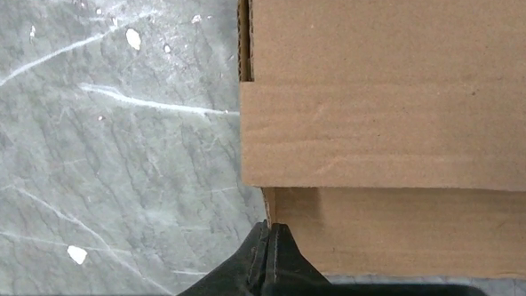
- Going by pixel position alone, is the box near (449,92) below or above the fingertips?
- above
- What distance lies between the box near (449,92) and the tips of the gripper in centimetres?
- 8.0cm
